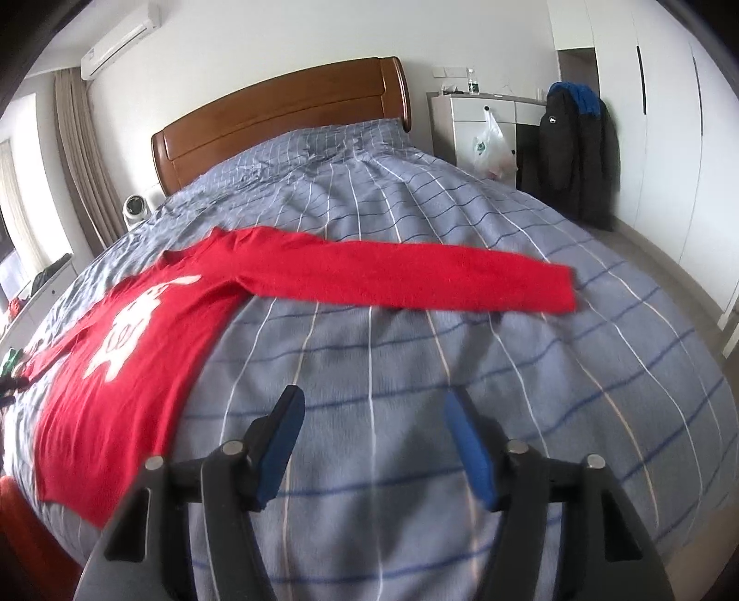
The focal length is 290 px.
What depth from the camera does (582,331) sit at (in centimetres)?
16.9

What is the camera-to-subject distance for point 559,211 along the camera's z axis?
1395 millimetres

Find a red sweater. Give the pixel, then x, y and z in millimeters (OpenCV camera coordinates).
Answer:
(138,351), at (-261, 37, 234)

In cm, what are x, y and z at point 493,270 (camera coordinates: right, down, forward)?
(11.0, -4.3, 24.1)

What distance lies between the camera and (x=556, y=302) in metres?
0.19

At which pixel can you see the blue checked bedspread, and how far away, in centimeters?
[415,370], 18.2 centimeters

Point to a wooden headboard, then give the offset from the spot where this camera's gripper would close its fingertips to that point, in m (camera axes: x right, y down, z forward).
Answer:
(276, 115), offset (-0.605, -1.303, 1.246)

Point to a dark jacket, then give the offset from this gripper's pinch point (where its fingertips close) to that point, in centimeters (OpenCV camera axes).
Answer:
[577,153], offset (118.0, -99.0, 98.7)

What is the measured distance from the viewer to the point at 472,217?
0.34 metres

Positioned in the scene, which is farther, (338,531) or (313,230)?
(313,230)

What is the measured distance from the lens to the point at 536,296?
8.04 inches

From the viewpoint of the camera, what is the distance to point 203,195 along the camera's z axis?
1.10 m

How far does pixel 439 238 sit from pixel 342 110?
5.339 feet

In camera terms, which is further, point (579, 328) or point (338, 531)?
point (579, 328)

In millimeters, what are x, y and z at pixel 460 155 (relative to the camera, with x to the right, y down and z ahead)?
(494, -915, 1359)

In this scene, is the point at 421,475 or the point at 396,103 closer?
the point at 421,475

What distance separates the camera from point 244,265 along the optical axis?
1.093ft

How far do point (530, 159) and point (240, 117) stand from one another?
72.73 inches

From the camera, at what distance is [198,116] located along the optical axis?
127.5 centimetres

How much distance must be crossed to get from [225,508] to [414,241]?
1.014 feet

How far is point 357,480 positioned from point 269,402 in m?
0.08
